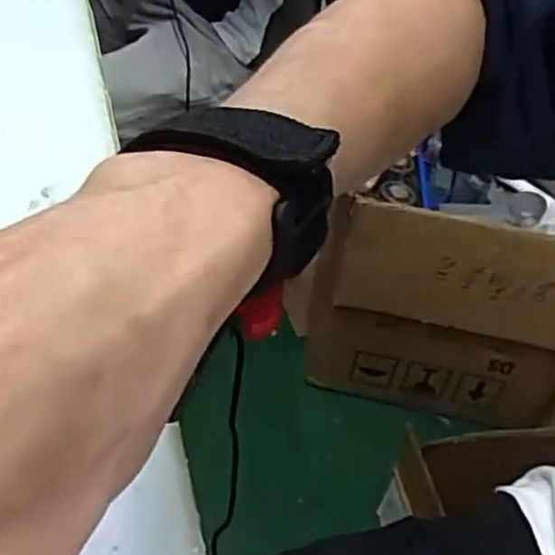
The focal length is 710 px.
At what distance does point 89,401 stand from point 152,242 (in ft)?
0.12

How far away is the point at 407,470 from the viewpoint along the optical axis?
0.90 meters

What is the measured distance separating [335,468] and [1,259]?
1043mm

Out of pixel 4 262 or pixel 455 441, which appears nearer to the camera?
pixel 4 262

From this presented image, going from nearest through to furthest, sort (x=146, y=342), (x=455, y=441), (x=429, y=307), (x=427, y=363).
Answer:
(x=146, y=342) → (x=455, y=441) → (x=429, y=307) → (x=427, y=363)

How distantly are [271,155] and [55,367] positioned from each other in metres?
0.07

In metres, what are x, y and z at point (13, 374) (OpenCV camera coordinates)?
(-0.048, 0.018, 0.129)

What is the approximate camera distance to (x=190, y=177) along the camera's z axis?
170mm

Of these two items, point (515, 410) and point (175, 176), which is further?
point (515, 410)

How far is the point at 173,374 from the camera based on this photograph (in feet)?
0.49

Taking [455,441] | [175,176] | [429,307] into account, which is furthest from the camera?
[429,307]

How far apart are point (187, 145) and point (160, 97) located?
2.268 ft

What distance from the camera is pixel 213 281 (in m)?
0.16

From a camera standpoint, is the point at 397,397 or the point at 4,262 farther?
the point at 397,397

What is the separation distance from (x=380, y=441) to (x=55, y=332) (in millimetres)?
1102

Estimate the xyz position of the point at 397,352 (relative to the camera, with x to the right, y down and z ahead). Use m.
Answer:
(0.187, 0.116, 1.152)

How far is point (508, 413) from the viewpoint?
3.984 feet

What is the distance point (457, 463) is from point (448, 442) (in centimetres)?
2.4

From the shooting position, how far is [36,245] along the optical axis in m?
0.15

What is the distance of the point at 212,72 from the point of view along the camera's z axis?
867mm

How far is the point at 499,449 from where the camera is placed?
878 millimetres

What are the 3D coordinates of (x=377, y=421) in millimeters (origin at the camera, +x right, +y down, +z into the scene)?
(161, 231, 1204)

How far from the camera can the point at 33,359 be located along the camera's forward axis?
131 millimetres
